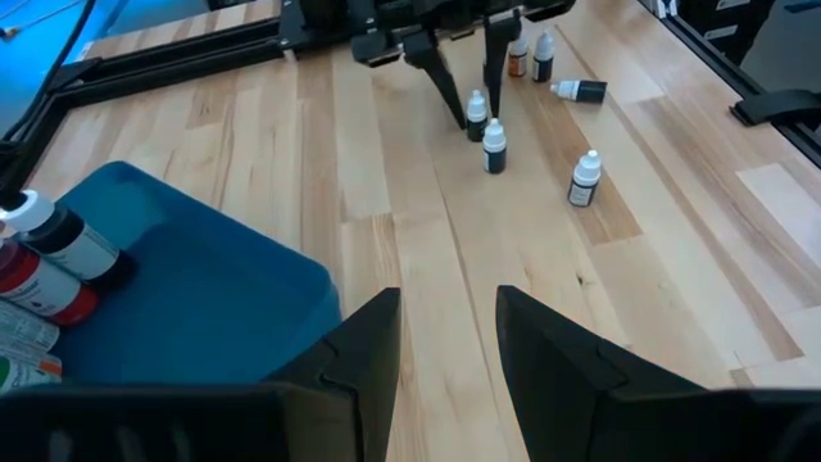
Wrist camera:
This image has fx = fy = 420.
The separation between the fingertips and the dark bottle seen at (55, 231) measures 31.7 cm.
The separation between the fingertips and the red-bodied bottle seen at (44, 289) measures 33.2 cm.
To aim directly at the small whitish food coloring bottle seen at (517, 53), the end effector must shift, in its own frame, up.
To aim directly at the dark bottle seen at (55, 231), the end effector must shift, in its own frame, down.
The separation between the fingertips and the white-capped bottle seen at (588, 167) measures 22.3 cm.
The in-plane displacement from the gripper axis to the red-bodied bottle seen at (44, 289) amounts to 27.6 cm to the left and 8.2 cm down.
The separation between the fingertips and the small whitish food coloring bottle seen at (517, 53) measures 37.1 cm.
